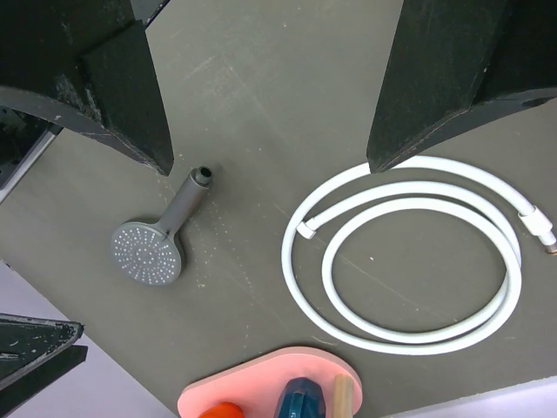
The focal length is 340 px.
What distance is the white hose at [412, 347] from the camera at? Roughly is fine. About 51cm from the camera.
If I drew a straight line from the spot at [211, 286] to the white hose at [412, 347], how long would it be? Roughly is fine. approx 32cm
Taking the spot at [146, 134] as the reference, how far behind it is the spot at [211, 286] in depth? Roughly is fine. Around 44cm deeper.
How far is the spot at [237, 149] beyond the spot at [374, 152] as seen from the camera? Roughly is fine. About 30cm.
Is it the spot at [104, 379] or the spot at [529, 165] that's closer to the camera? That's the spot at [529, 165].
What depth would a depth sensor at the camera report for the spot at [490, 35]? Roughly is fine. About 7cm.
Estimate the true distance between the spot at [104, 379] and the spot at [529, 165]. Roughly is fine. approx 85cm
